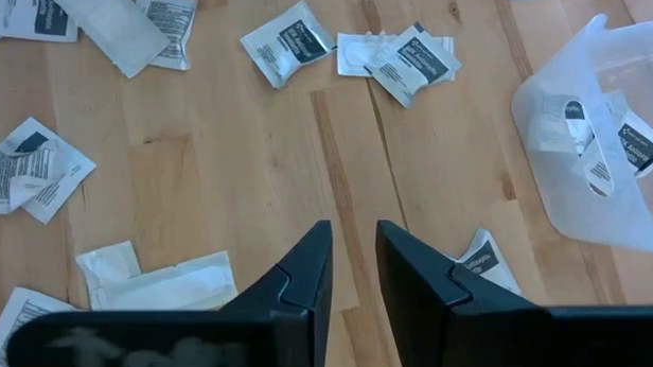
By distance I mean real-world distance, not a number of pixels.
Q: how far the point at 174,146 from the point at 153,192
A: Approximately 3.4 centimetres
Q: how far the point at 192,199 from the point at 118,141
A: Approximately 6.6 centimetres
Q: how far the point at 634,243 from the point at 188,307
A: Approximately 26.5 centimetres
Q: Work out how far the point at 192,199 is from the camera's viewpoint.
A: Approximately 23.7 centimetres
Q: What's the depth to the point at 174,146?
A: Approximately 24.1 centimetres
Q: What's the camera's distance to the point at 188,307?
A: Approximately 22.6 centimetres
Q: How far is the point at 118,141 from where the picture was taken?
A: Approximately 23.9 centimetres
